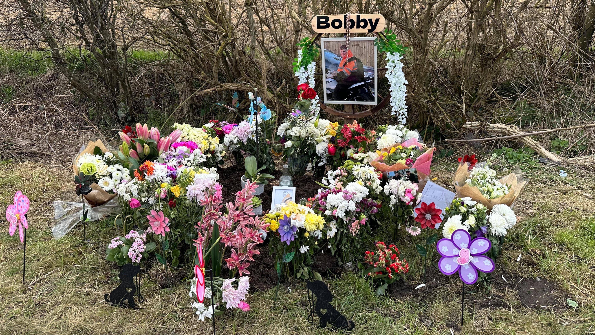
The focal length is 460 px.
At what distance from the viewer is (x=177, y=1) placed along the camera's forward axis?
4391 millimetres

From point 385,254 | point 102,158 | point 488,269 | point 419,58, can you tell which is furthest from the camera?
point 419,58

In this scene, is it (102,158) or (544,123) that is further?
(544,123)

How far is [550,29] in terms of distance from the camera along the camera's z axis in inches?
189

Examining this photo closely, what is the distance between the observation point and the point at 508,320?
2.41 metres

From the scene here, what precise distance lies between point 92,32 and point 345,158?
3168 mm

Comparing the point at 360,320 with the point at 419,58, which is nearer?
the point at 360,320

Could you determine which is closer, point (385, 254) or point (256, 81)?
point (385, 254)

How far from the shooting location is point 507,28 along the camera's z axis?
4668mm

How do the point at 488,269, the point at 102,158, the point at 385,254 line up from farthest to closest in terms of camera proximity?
1. the point at 102,158
2. the point at 385,254
3. the point at 488,269

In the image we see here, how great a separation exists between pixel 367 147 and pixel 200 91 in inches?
95.6

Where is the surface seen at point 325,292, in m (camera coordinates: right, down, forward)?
(0.14, 0.61, 2.27)

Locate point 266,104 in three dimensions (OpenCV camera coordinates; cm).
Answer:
(-32, -66, 481)

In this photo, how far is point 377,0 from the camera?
4391mm

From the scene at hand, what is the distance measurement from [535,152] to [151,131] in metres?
3.48

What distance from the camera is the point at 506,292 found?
2611 millimetres

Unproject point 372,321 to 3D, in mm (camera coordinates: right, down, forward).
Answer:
(393, 805, 2420)

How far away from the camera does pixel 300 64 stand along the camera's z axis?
4.05m

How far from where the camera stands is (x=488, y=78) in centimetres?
473

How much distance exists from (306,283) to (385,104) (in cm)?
244

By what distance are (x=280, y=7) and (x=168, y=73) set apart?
5.08 ft

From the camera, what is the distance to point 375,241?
294cm

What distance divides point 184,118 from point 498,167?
3.49 m
